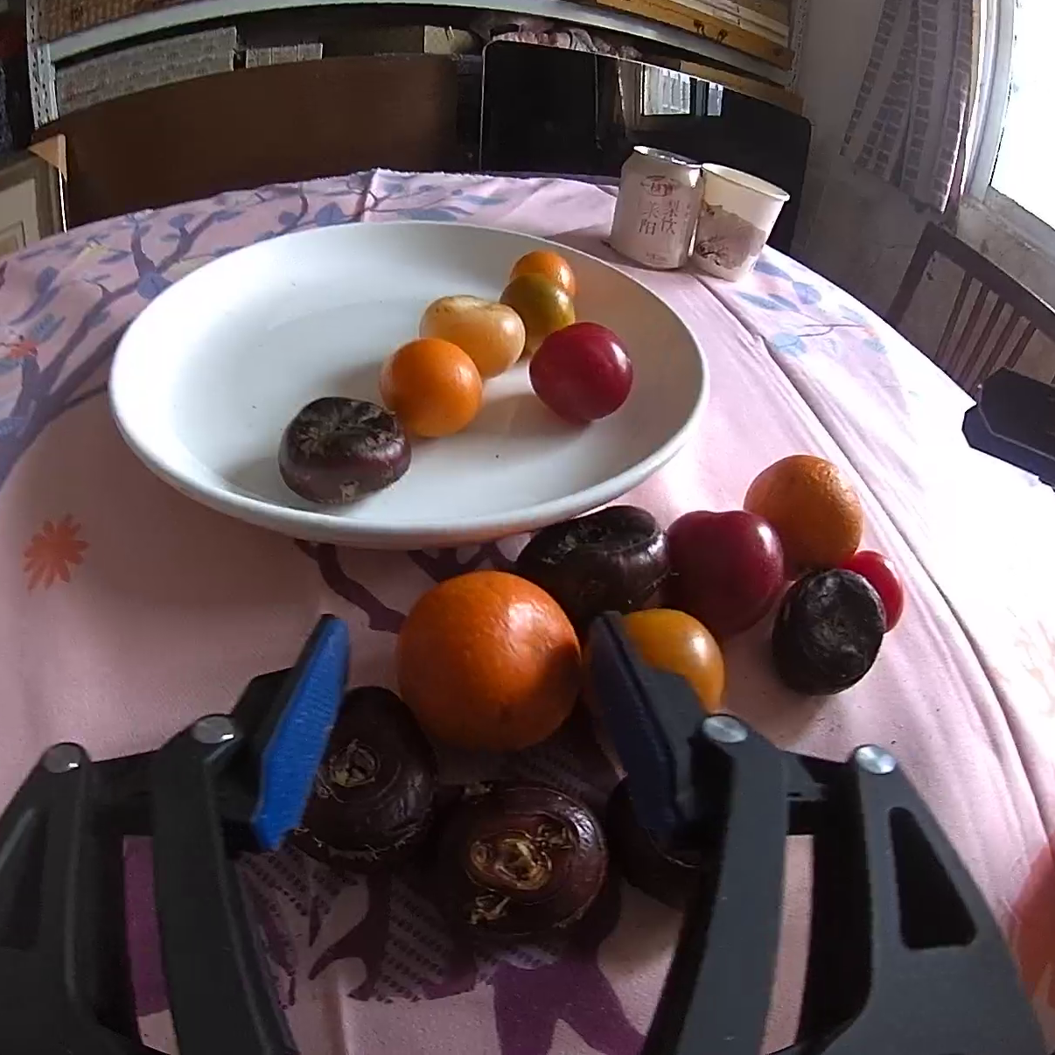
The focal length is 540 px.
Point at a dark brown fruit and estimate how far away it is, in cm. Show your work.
Position in the image: (344, 460)
Edge pixels: (283, 479), (397, 419)
Apparent size = sqrt((397 - 283)**2 + (479 - 419)**2) = 129 px
Physical size ~ 4.1 cm
Depth = focal length * physical size / apparent size = 540 * 4.1 / 129 = 17.2 cm
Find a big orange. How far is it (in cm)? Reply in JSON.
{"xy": [487, 660], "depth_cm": 10.7}
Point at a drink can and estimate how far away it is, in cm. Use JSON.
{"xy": [653, 207], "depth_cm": 33.8}
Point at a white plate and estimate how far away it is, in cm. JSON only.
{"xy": [195, 373], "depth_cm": 21.7}
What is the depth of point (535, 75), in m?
0.834
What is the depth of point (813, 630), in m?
0.137
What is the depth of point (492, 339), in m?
0.206
